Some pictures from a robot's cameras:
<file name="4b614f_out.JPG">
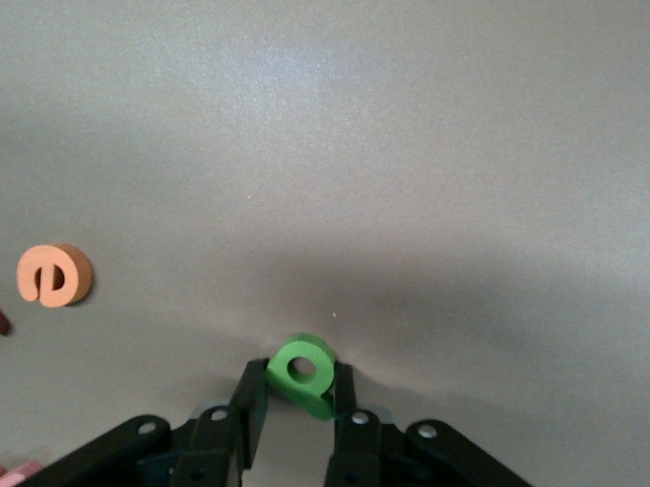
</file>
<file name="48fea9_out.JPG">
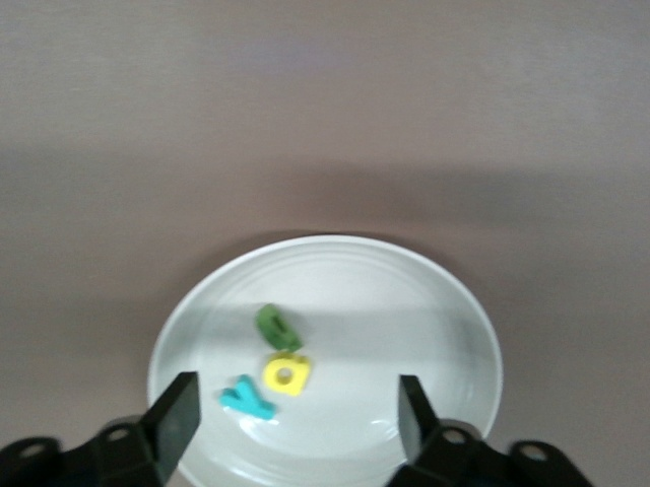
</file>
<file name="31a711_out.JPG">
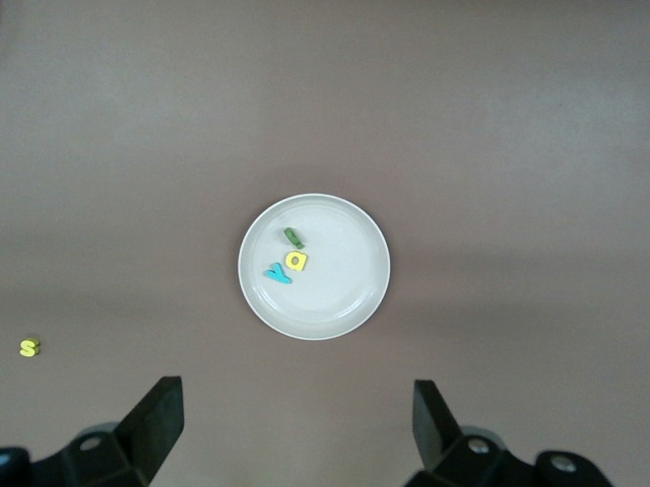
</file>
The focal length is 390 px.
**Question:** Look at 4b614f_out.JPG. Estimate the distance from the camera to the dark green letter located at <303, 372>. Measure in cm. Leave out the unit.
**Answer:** 15.7

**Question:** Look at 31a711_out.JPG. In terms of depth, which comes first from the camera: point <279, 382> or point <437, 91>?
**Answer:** point <437, 91>

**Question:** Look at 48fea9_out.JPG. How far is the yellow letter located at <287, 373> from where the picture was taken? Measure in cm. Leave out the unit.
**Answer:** 23.9

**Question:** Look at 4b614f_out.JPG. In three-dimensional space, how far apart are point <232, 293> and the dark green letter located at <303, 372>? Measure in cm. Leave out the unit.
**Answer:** 4.2

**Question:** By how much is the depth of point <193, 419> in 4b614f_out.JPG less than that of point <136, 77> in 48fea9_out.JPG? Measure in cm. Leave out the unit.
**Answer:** 6.5

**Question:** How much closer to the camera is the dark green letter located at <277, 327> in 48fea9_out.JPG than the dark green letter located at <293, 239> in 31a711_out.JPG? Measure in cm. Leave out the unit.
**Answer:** 29.2

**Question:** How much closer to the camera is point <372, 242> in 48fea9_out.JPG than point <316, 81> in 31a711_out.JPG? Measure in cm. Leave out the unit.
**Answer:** 29.0

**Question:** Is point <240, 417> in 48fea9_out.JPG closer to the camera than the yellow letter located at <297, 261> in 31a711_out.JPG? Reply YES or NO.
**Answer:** YES

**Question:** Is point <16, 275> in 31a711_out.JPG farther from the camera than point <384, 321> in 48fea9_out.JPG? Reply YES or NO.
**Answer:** YES

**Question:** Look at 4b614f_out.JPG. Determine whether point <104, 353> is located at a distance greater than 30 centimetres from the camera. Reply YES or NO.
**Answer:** NO

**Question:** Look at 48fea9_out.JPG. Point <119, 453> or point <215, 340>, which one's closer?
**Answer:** point <119, 453>

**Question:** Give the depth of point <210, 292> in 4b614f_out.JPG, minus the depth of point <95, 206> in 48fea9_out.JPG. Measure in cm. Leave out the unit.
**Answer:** -5.1

